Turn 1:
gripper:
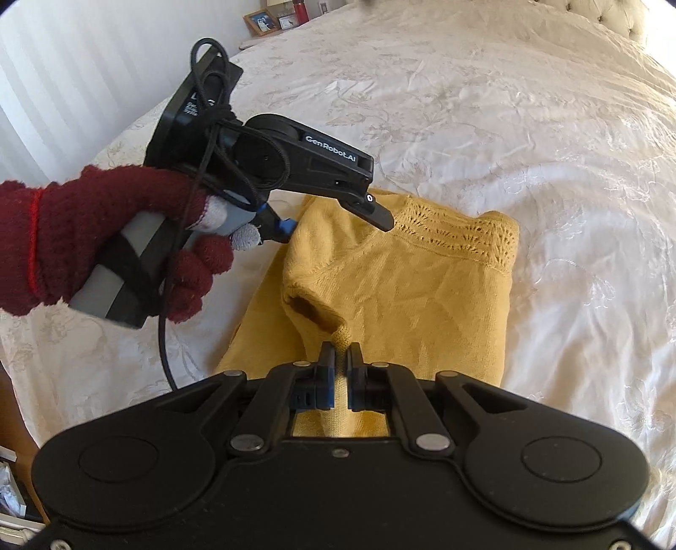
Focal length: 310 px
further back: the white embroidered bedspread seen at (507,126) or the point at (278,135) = the white embroidered bedspread seen at (507,126)
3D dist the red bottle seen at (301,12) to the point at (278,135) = 66.7 inches
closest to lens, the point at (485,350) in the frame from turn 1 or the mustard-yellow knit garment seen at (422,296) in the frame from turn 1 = the point at (485,350) in the frame from turn 1
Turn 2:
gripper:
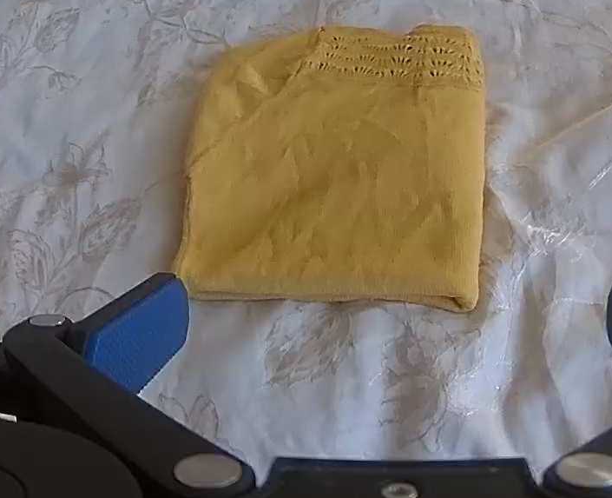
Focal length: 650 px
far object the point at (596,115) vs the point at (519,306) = the point at (596,115)
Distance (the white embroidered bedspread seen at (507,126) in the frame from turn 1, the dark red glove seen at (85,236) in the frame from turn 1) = 19.0 inches
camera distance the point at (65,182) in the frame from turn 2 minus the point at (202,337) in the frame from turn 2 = 4.1 inches
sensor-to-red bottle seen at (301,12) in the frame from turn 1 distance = 47.8 inches
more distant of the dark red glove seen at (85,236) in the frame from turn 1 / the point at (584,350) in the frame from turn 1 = the point at (584,350) in the frame from turn 1
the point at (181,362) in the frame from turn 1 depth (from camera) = 10.0 inches
